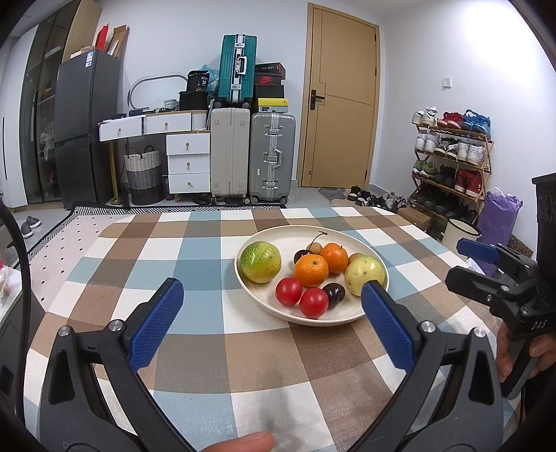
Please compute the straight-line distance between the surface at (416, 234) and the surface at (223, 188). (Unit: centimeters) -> 149.8 centimeters.
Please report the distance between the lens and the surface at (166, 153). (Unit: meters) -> 1.462 meters.
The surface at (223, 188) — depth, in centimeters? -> 169.2 centimeters.
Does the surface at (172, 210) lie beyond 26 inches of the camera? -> Yes.
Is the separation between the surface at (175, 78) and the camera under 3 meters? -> Yes.
